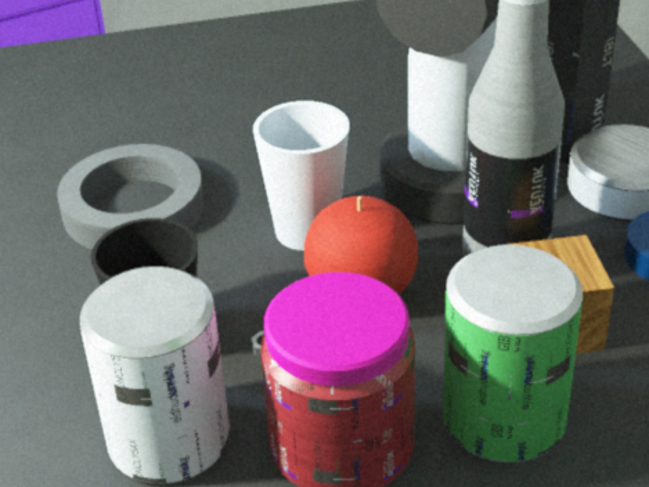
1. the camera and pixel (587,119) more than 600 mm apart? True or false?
True
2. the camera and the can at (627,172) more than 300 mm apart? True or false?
True
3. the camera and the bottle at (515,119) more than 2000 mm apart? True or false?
False
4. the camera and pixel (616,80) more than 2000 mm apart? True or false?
False
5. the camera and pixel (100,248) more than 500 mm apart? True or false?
True
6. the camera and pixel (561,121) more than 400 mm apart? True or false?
True
